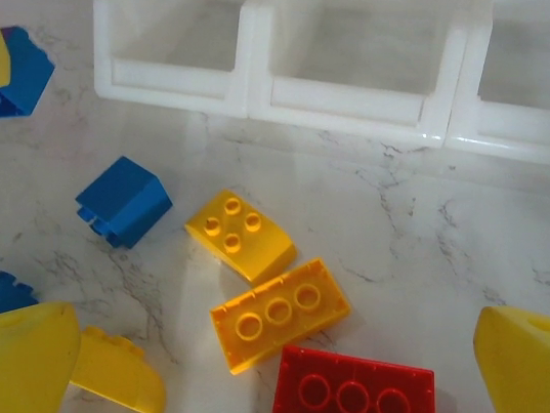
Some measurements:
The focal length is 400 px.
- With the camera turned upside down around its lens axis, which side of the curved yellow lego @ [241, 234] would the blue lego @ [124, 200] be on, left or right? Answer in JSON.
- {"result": "right"}
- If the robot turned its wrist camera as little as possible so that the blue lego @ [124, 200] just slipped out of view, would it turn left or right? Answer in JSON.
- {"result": "right"}
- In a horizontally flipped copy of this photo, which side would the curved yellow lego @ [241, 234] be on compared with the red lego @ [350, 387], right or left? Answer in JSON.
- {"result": "right"}
